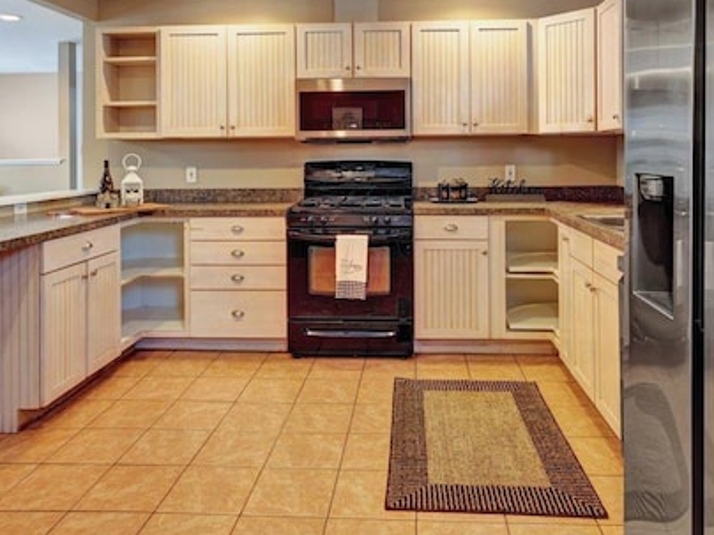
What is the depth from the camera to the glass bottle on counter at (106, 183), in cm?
409.4
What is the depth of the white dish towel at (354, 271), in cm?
362.5
